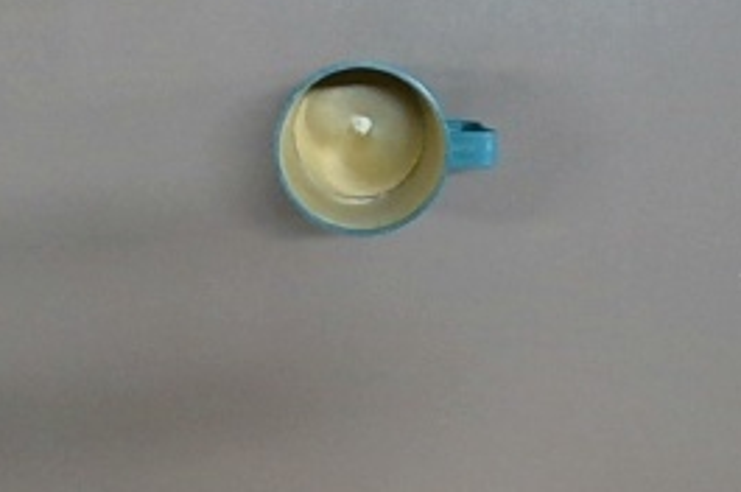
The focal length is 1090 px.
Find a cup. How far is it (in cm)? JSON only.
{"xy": [367, 149], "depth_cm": 59.4}
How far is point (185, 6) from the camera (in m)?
0.585
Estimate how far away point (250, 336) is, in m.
0.624
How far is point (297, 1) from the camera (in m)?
0.584
